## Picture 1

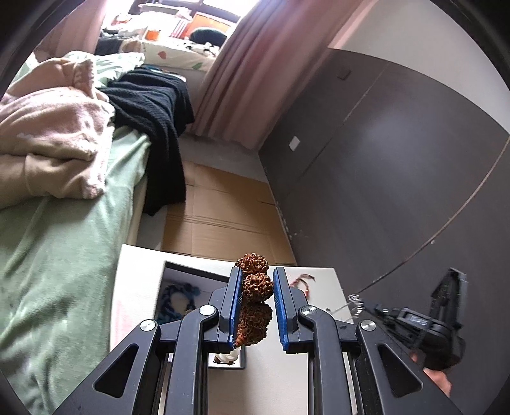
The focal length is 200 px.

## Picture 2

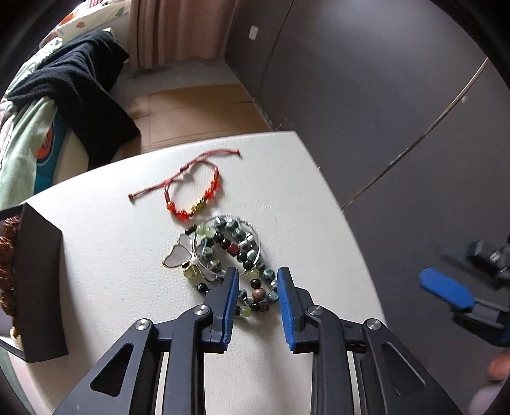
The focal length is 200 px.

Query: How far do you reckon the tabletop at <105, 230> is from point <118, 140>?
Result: Best guess: 28.1in.
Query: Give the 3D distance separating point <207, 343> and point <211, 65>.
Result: Straight line: 61.8in.
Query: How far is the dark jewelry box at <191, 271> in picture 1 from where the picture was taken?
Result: Approximately 8.8in.
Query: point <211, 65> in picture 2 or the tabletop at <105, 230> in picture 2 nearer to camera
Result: Should be the tabletop at <105, 230> in picture 2.
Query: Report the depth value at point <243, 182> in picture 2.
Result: It's 6.9in away.
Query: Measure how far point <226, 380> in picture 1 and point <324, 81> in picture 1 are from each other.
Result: About 60.5in apart.
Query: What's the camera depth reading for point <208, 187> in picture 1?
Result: Estimated at 43.7in.
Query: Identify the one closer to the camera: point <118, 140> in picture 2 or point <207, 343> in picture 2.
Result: I'd say point <207, 343> in picture 2.
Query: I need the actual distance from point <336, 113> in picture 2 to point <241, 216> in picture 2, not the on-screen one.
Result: I get 21.6in.
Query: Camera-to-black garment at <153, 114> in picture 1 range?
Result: It's roughly 17.8in from the lens.
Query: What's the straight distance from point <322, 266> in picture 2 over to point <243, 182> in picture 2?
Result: ~4.1in
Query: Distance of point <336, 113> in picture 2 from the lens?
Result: 20.2in from the camera.
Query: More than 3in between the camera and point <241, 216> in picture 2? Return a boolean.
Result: True
